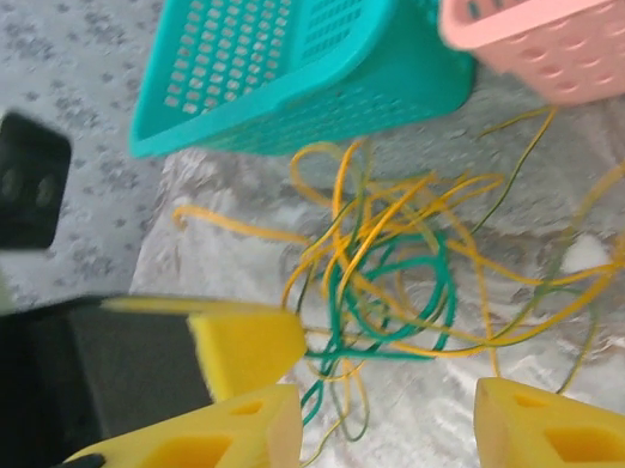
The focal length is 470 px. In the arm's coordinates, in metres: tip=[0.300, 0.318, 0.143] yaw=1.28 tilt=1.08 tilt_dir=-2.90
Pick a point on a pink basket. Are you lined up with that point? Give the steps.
Pink basket: at (544, 11)
Spot straight below the gripper: (613, 414)
Gap right in the image ~ 0.034 m (measured in the arm's xy plane; from this camera angle, the point appears left of the landing spot)
Gap up in the image ~ 0.113 m
Image right, in the arm's axes = (cos(yaw), sin(yaw)) = (cos(1.28), sin(1.28)) = (0.287, 0.958)
Image up, in the arm's axes = (-sin(yaw), cos(yaw)) = (-0.958, 0.287)
Move = gap right * image right + gap up * image up = 0.034 * (0.287, 0.958) + 0.113 * (-0.958, 0.287) = (-0.098, 0.065) m
Goal = tip + move = (0.300, 0.318) + (-0.098, 0.065) = (0.202, 0.383) m
Length of the move = sqrt((-0.098)**2 + 0.065**2) = 0.118 m
Lined up (within 0.02 m)? 0.118 >= 0.02, so no
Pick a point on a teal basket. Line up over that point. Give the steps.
Teal basket: at (293, 43)
Spot straight below the gripper: (613, 414)
Gap right in the image ~ -0.199 m
Gap up in the image ~ 0.314 m
Image right, in the arm's axes = (cos(yaw), sin(yaw)) = (cos(1.28), sin(1.28)) = (0.287, 0.958)
Image up, in the arm's axes = (-sin(yaw), cos(yaw)) = (-0.958, 0.287)
Move = gap right * image right + gap up * image up = -0.199 * (0.287, 0.958) + 0.314 * (-0.958, 0.287) = (-0.358, -0.101) m
Goal = tip + move = (0.300, 0.318) + (-0.358, -0.101) = (-0.058, 0.217) m
Length of the move = sqrt((-0.358)**2 + (-0.101)**2) = 0.372 m
Lined up before the move (within 0.02 m)? 0.372 >= 0.02, so no
